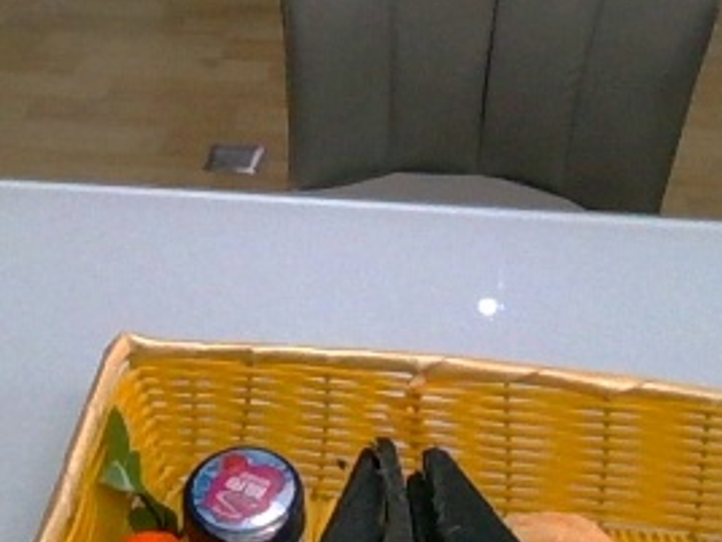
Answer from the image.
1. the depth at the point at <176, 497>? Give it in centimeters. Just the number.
49.3
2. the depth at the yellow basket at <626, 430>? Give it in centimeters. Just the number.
50.1
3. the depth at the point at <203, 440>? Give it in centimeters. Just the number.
50.8
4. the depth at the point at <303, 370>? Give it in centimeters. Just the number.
50.0
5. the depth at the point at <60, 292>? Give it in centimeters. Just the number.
67.6
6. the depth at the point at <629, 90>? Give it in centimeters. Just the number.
100.5
